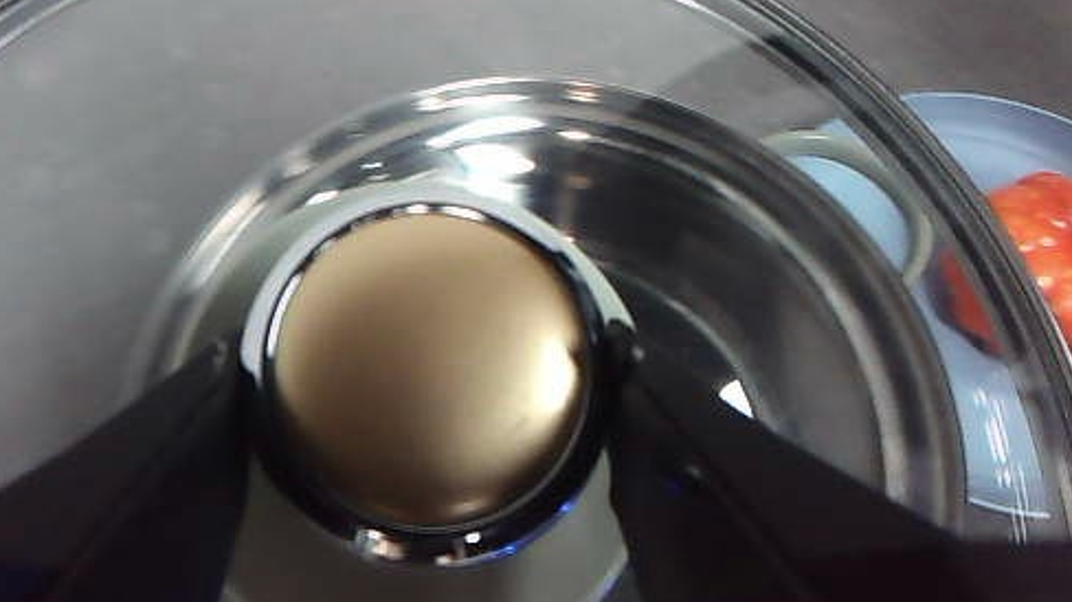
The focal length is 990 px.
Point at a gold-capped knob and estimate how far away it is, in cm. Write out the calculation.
Pixel: (433, 335)
Edge pixels: (430, 212), (430, 526)
Size in the image = 526 − 212 = 314 px
Physical size ≈ 3.5 cm
Depth = focal length × physical size ÷ size in the image = 990 × 3.5 ÷ 314 = 11.0 cm
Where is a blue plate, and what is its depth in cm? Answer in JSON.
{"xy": [1005, 141], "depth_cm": 49.8}
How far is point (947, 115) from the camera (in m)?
0.50
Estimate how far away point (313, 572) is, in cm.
11.7
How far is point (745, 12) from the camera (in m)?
0.18
